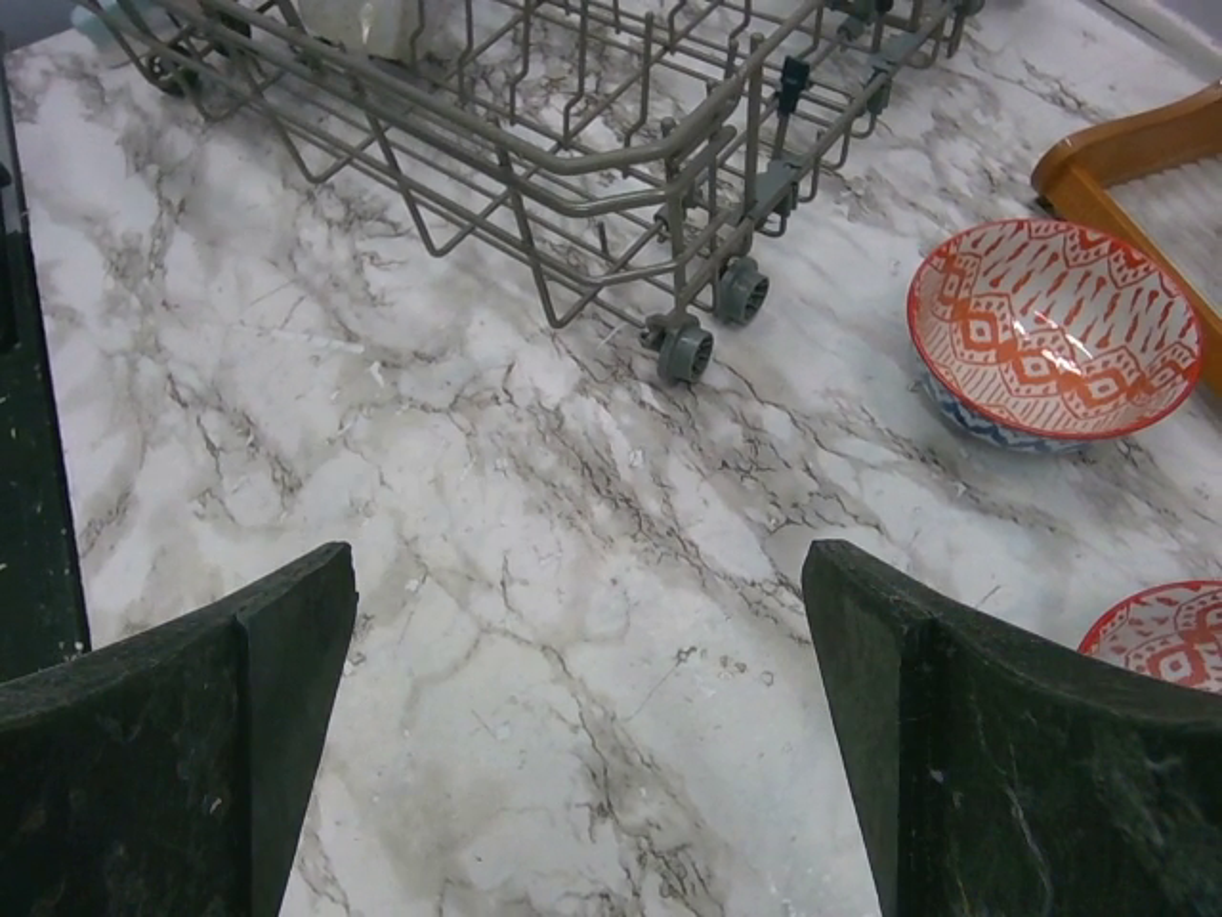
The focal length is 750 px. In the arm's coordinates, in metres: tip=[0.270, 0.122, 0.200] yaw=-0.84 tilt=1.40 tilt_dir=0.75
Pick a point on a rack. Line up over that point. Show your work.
Rack: at (694, 125)
Spot straight below the gripper: (637, 730)
Gap right in the image ≈ 0.034 m
Gap up in the image ≈ 0.165 m
Image right, in the arm's axes = (cos(yaw), sin(yaw)) = (cos(-0.84), sin(-0.84)) = (0.667, -0.745)
Image up, in the arm's axes = (-sin(yaw), cos(yaw)) = (0.745, 0.667)
Move = gap right × image right + gap up × image up = 0.034 × (0.667, -0.745) + 0.165 × (0.745, 0.667) = (0.146, 0.085) m
Goal = tip + move = (0.270, 0.122) + (0.146, 0.085) = (0.416, 0.207) m
Distance to move = √(0.146² + 0.085²) = 0.169 m
Already lined up (within 0.02 m)? 0.169 ≥ 0.02, so no
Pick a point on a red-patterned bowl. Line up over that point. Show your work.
Red-patterned bowl: at (1045, 323)
Spot straight below the gripper: (637, 730)
Gap right in the image ≈ 0.207 m
Gap up in the image ≈ 0.178 m
Image right, in the arm's axes = (cos(yaw), sin(yaw)) = (cos(-0.84), sin(-0.84)) = (0.667, -0.745)
Image up, in the arm's axes = (-sin(yaw), cos(yaw)) = (0.745, 0.667)
Move = gap right × image right + gap up × image up = 0.207 × (0.667, -0.745) + 0.178 × (0.745, 0.667) = (0.271, -0.035) m
Goal = tip + move = (0.270, 0.122) + (0.271, -0.035) = (0.541, 0.087) m
Distance to move = √(0.271² + (-0.035)²) = 0.273 m
Already lined up (within 0.02 m)? 0.273 ≥ 0.02, so no
